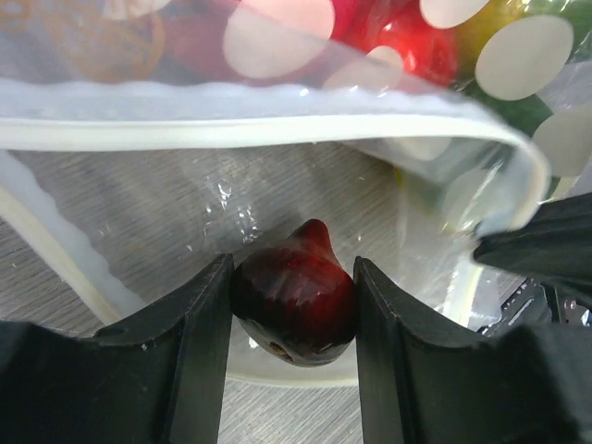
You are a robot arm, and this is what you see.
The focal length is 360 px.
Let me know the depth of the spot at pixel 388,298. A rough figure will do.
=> 99 millimetres
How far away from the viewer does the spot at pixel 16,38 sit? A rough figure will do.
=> 117 millimetres
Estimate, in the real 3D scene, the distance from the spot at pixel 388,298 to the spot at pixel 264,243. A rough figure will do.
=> 86 millimetres
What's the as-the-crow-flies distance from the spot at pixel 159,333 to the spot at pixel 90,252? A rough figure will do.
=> 84 millimetres
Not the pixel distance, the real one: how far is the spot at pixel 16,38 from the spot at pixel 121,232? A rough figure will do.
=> 72 millimetres
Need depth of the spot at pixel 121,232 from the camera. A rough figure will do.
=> 141 millimetres
